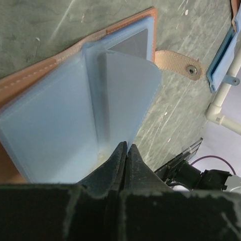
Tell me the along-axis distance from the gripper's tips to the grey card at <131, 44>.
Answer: 66 millimeters
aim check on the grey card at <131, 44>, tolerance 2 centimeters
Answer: no
